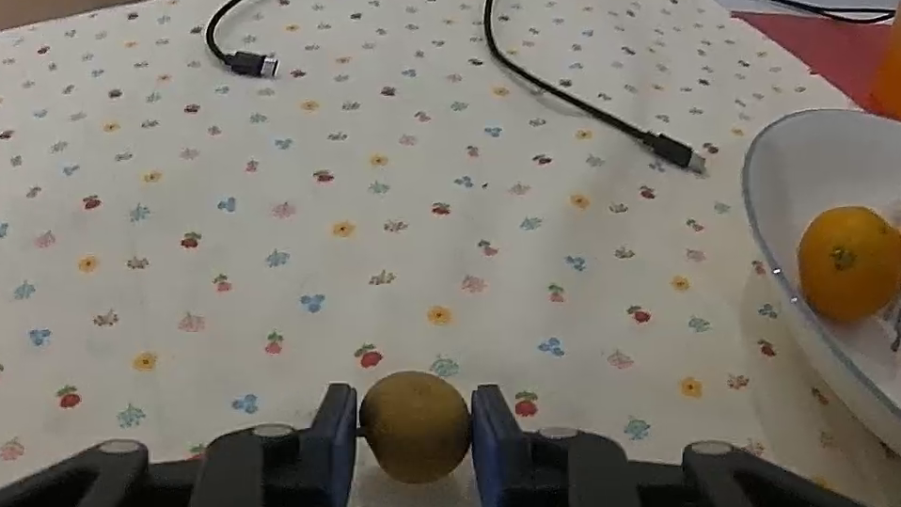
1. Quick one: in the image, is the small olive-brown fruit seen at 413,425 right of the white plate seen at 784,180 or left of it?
Left
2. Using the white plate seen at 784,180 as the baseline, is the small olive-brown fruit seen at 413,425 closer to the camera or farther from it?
Closer
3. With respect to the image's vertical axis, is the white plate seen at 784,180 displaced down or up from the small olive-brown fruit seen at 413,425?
Up
